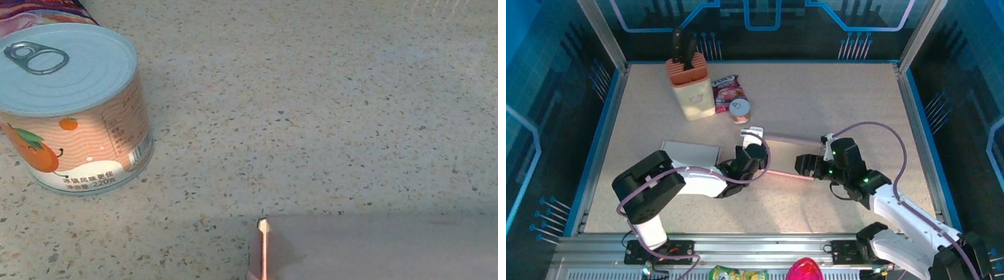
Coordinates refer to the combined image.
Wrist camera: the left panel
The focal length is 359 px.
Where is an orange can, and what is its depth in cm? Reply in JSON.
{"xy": [70, 103], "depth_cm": 16.4}
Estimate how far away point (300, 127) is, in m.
0.259
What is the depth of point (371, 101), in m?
0.286
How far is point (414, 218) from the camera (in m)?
0.217
